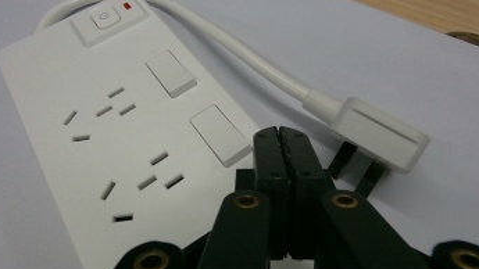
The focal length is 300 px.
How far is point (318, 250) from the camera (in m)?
0.074
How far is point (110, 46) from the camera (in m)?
0.160
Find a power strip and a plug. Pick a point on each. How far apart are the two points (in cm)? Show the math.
Power strip: at (139, 129), depth ≈ 13.2 cm
Plug: at (386, 137), depth ≈ 11.5 cm
Offset in the image plane ≈ 10.1 cm
Depth offset = 13.2 - 11.5 = 1.7 cm
Total distance = sqrt(offset in the image plane^2 + depth offset^2) = sqrt(10.1^2 + 1.7^2) = 10.2 cm
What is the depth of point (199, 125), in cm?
13.1
